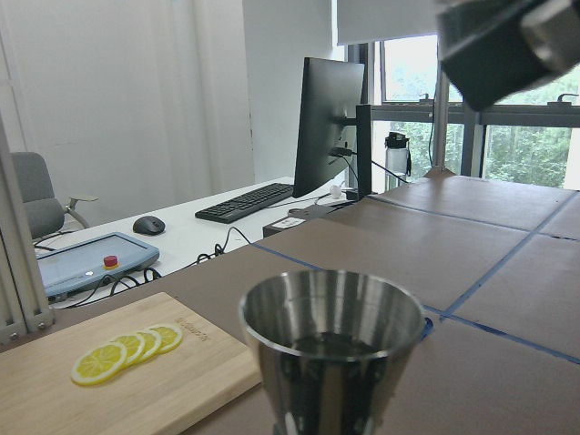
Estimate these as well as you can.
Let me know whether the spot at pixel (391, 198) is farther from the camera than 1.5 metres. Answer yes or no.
No.
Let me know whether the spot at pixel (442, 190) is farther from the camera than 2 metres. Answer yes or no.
No.
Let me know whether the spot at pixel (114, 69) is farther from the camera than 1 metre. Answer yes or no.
Yes.
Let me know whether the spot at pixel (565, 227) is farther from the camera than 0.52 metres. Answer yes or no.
Yes.
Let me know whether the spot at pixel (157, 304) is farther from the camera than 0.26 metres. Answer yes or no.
Yes.
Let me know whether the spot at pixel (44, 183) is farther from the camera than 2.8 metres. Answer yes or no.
No.
